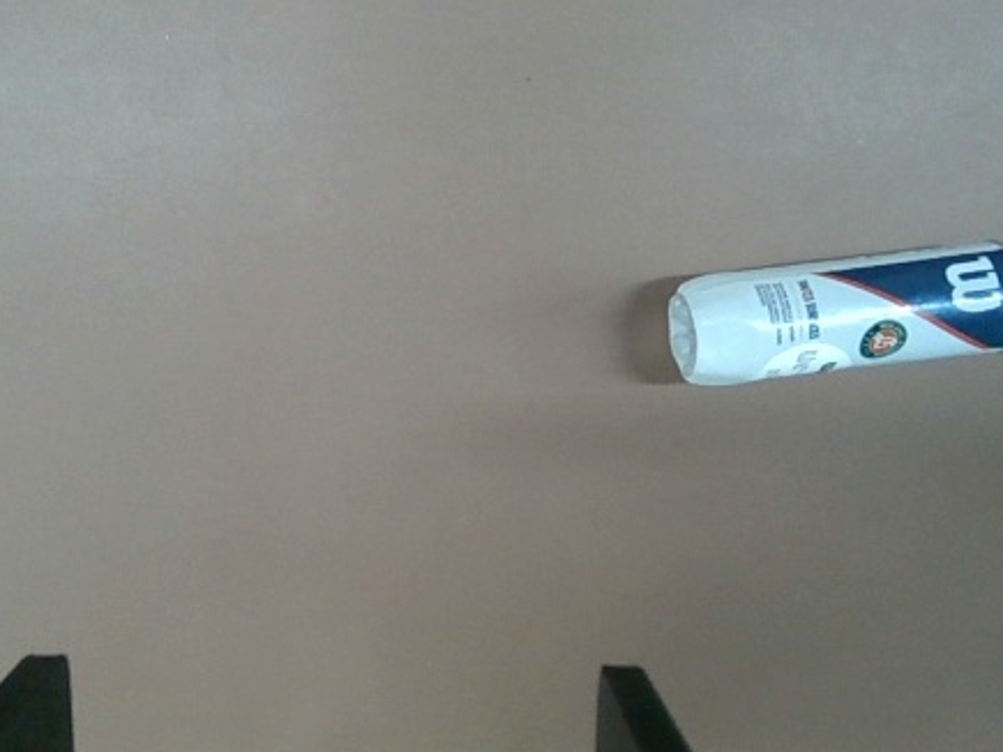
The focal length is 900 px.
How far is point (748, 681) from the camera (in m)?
0.697
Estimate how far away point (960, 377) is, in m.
0.650
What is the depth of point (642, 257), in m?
0.630
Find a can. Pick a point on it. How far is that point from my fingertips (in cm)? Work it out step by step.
Where the fingertips would meet: at (336, 712), depth ≈ 16.4 cm
Can: at (955, 301), depth ≈ 56.4 cm
Ahead = object depth - fingertip depth = 56.4 - 16.4 = 40.0 cm
Right of the fingertips ≈ 36.9 cm
Down from the fingertips ≈ -10.9 cm
Straight-line distance = sqrt(ahead^2 + right^2 + down^2) = sqrt(40.0^2 + 36.9^2 + (-10.9)^2) = 55.5 cm
